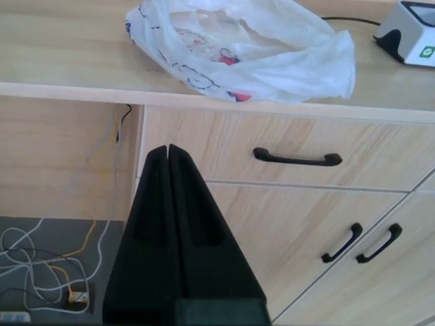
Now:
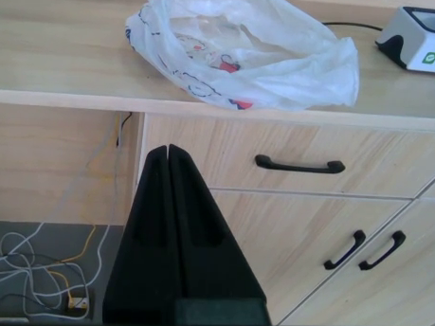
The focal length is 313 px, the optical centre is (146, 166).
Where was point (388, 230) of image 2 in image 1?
[384, 223]
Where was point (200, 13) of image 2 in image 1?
[199, 8]
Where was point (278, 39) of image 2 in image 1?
[276, 33]
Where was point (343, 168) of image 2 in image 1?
[340, 160]
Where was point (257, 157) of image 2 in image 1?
[255, 150]
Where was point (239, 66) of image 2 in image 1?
[237, 60]
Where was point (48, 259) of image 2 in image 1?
[49, 253]
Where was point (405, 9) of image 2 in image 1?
[403, 3]
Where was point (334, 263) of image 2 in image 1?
[331, 256]
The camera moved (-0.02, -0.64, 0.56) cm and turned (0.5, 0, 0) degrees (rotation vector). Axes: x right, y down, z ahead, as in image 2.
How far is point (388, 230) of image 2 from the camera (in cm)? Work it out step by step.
Same point in image 1: (384, 223)
Lens distortion: small
Without the rotation = (384, 223) rotated by (-0.5, 0, 0) degrees = (384, 226)
Parallax in x = 384 − 388 = -4 px, too small to triangulate
Depth by eye ≈ 55.7 cm
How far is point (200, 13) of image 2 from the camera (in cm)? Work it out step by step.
Same point in image 1: (199, 8)
Lens distortion: small
Without the rotation = (199, 8) rotated by (-0.5, 0, 0) degrees = (199, 11)
Parallax in y = 11 − 13 = -2 px, too small to triangulate
Depth by eye ≈ 52.0 cm
